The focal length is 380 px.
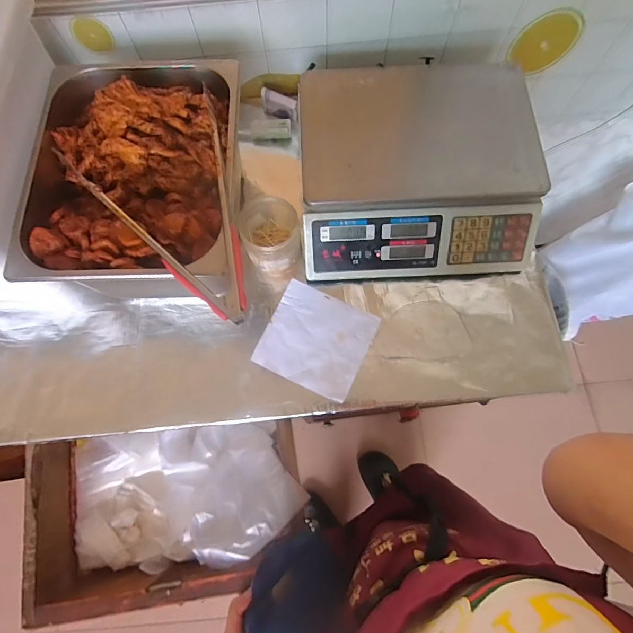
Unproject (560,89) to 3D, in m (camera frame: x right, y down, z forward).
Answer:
(0.480, -0.447, 0.740)

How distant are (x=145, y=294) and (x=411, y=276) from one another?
0.412 m

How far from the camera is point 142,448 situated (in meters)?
0.617

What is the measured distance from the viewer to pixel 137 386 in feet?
1.791

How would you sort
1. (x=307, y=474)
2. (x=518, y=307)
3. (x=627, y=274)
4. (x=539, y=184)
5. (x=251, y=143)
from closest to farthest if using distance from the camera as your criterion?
(x=539, y=184) → (x=518, y=307) → (x=251, y=143) → (x=627, y=274) → (x=307, y=474)

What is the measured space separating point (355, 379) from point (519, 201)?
33.0 cm

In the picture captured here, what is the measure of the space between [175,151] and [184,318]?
0.235 meters

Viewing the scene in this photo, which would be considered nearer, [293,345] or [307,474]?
[293,345]

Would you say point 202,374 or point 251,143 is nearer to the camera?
point 202,374

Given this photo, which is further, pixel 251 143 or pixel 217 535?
pixel 251 143

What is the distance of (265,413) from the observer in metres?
0.530

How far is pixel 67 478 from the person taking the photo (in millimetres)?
641

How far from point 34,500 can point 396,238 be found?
0.658 metres

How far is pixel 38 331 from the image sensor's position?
56.3 centimetres

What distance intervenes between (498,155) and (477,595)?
1.663ft

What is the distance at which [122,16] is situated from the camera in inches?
21.56

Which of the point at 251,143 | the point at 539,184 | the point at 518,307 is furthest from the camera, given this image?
the point at 251,143

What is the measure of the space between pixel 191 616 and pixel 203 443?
1.026m

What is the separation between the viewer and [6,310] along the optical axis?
1.882 feet

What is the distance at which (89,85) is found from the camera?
51.2 cm

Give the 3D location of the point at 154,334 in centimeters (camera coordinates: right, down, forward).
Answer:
(-24.4, 2.8, 56.5)

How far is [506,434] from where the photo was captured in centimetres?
107.5

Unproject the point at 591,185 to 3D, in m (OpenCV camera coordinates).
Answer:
(0.768, -0.365, 1.049)
